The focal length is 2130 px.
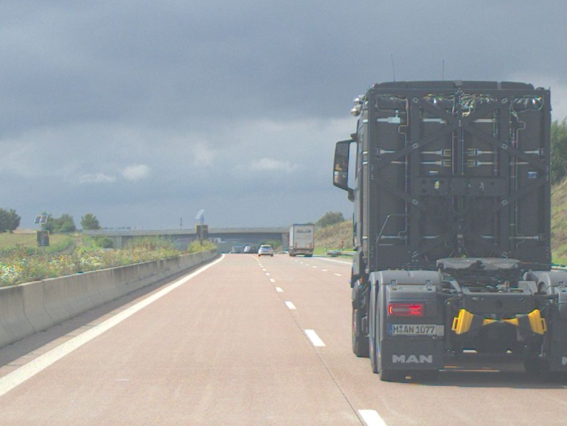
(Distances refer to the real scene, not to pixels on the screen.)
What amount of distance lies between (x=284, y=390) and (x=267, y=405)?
6.47 ft

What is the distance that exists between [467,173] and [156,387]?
18.1 ft

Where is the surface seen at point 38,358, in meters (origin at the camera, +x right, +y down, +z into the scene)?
(-3.13, 1.84, 27.03)

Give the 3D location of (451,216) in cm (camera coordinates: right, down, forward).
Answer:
(204, 5, 2586)

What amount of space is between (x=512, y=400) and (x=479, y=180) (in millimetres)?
5562

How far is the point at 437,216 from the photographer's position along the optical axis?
25.8 metres

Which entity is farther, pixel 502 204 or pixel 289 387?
pixel 502 204

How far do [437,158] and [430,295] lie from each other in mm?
4346

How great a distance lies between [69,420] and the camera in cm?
1817

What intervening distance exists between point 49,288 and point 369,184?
9.66 meters

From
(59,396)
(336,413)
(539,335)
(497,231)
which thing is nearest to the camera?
(336,413)

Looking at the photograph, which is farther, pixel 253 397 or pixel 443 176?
pixel 443 176

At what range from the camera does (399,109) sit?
84.7 feet

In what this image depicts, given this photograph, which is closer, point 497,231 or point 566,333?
point 566,333

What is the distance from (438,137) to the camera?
26.0m

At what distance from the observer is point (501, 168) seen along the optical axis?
25842 mm

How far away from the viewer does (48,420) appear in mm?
18095

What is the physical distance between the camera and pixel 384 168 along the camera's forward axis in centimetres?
2641

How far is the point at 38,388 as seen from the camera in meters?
21.8

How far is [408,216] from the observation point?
84.8ft

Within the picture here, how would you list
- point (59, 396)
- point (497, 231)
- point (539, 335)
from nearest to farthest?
1. point (59, 396)
2. point (539, 335)
3. point (497, 231)

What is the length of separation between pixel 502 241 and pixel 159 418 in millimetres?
8407

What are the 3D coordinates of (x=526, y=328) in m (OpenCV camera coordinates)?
(2.44, 1.15, 21.39)
